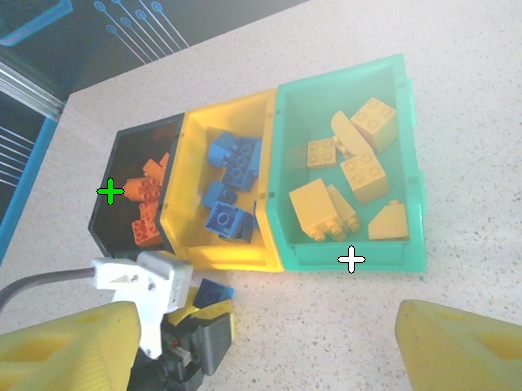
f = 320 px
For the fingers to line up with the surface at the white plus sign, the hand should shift 0.073 m to the right.
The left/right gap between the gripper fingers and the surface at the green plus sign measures 0.197 m to the left.
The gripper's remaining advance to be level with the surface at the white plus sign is 0.150 m.
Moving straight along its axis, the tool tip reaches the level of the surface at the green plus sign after 0.299 m.
